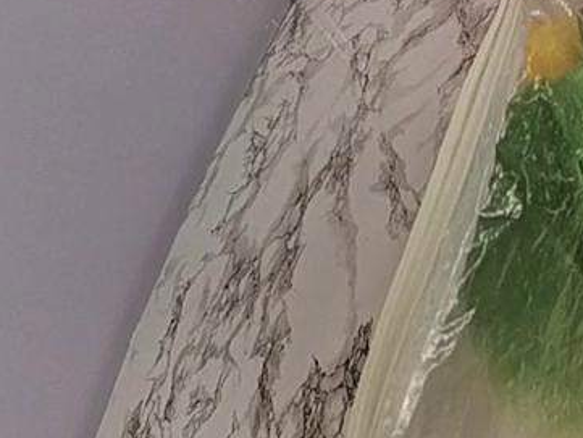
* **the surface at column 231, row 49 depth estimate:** 78.2cm.
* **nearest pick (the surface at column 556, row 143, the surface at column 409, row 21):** The surface at column 556, row 143.
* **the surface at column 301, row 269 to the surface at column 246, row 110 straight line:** 31.5cm.
